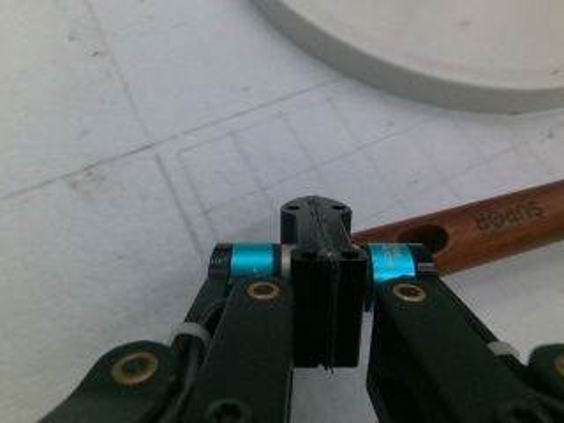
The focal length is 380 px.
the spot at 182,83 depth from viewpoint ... 0.143 m
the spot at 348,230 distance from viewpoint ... 0.091 m
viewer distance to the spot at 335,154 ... 0.136 m
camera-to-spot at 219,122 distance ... 0.137 m
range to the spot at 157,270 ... 0.112 m
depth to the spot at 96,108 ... 0.134 m
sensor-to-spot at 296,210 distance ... 0.092 m
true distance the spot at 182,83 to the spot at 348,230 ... 0.091 m
